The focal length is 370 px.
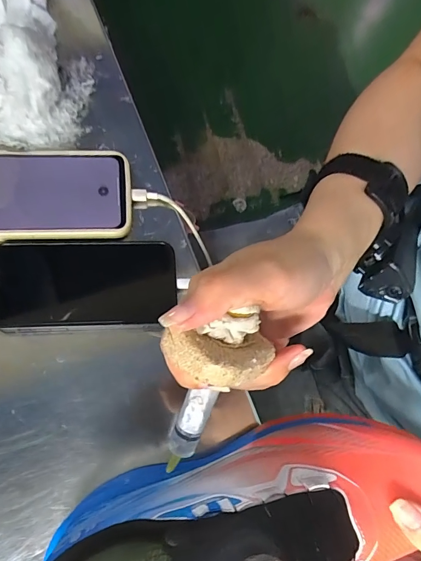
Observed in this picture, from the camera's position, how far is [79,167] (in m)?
0.360

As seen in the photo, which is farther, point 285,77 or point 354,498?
point 285,77

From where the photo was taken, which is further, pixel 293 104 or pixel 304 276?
pixel 293 104

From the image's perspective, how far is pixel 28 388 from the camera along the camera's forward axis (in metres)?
0.275

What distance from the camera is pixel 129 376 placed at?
0.931ft

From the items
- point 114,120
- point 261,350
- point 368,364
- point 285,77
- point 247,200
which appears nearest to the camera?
point 261,350

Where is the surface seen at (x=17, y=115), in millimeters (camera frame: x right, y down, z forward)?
(-168, -137, 348)

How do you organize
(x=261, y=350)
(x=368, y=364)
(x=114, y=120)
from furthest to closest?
(x=114, y=120) > (x=368, y=364) > (x=261, y=350)

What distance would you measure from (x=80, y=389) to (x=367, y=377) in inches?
10.11

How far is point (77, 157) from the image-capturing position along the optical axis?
13.79 inches

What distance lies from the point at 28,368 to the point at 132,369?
0.082 meters

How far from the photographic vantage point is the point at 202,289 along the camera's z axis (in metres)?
0.171

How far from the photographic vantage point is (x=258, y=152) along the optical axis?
1369mm

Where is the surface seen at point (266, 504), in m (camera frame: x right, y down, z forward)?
(0.029, 0.117, 0.178)

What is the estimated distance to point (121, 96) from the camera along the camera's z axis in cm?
39.7

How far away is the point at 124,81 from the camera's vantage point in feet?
1.323

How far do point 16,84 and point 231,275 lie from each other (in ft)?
0.938

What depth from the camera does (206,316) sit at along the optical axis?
16.9cm

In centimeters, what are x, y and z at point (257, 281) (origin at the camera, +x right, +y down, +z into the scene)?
(2.1, 0.2, 17.8)

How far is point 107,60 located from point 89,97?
0.050m

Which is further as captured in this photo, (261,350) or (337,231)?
(337,231)

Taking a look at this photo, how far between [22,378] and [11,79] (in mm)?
248

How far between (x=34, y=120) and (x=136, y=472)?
31.3cm
